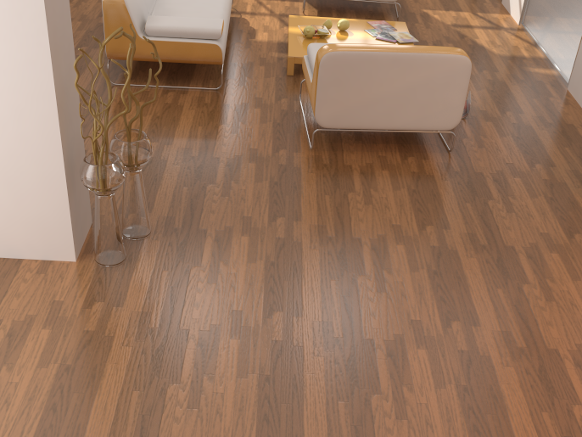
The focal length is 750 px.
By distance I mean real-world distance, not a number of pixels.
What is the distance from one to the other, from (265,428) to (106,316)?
927 millimetres

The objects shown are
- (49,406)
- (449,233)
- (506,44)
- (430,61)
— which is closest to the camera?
(49,406)

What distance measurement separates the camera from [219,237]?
12.6ft

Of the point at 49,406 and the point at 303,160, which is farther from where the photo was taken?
the point at 303,160

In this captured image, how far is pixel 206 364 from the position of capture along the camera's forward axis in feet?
9.97

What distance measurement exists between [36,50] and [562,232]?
2.80m

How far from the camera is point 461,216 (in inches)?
164

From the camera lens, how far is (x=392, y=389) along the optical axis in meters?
2.99

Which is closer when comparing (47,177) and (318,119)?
(47,177)

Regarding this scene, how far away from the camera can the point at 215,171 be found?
14.5 feet

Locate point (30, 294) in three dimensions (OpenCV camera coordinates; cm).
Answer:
(-117, 34, 335)

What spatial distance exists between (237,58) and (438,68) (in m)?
2.05

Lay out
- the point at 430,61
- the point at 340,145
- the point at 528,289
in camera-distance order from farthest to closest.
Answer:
the point at 340,145 > the point at 430,61 > the point at 528,289

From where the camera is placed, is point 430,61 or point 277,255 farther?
point 430,61

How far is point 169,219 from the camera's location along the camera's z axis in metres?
3.95

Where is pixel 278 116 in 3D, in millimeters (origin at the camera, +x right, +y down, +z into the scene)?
(-84, -687, 5130)

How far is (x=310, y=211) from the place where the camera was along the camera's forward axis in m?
4.11

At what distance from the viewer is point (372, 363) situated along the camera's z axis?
3110 mm

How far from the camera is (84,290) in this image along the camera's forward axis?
11.1 feet

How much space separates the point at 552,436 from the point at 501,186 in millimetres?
1964

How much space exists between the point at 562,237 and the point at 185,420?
234cm

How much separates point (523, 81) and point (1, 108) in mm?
4180

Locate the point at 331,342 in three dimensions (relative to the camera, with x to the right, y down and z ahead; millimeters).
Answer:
(173, 531, 3206)
